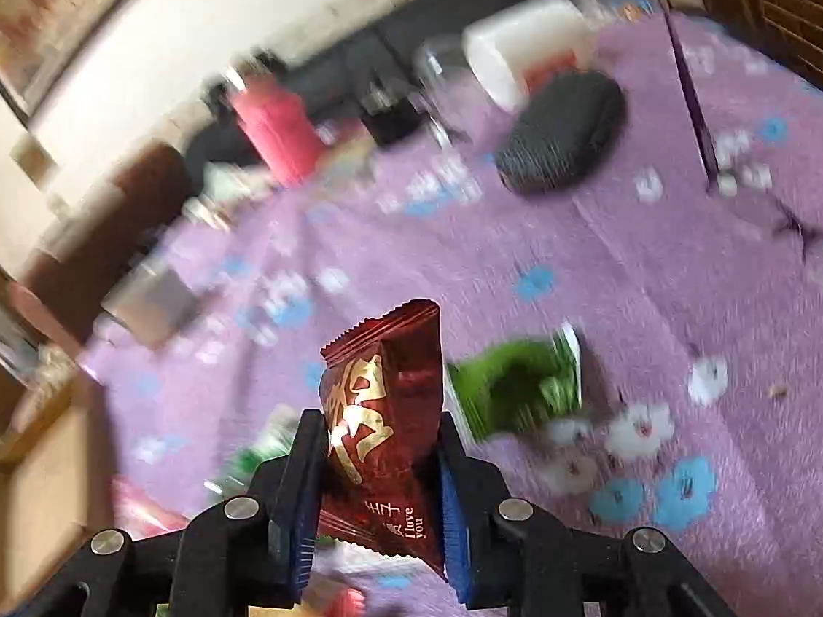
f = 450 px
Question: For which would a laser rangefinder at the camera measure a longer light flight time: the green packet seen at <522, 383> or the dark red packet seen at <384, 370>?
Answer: The green packet.

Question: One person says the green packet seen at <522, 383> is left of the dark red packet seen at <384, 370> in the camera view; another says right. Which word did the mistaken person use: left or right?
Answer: Left.

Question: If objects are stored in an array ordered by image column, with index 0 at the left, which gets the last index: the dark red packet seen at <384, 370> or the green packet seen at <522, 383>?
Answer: The green packet.

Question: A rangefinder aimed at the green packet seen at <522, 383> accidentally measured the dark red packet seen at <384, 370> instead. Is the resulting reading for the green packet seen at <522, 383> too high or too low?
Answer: Too low.

